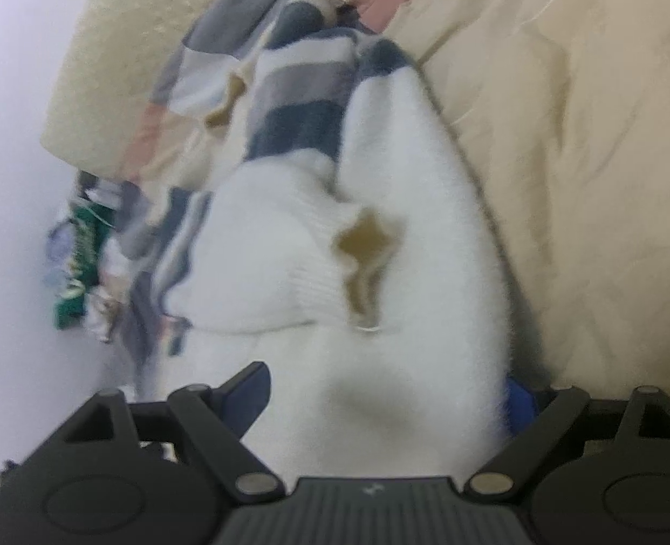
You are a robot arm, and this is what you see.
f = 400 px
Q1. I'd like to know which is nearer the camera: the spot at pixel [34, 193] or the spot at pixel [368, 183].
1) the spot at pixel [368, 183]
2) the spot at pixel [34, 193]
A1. 1

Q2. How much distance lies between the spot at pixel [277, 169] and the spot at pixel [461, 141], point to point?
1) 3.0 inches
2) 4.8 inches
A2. 2

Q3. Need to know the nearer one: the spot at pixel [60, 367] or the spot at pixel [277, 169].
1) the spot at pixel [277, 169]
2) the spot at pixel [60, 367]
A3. 1

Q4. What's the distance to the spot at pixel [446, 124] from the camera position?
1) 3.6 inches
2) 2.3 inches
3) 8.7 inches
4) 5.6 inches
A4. 3

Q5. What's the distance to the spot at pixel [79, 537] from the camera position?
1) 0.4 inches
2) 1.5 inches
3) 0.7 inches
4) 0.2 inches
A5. 2

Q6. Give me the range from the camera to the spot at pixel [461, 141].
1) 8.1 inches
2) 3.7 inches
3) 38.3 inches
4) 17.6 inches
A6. 1

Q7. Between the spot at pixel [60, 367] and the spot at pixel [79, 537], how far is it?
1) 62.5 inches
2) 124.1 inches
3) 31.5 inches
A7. 1

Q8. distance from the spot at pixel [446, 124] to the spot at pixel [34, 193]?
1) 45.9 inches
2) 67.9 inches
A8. 2

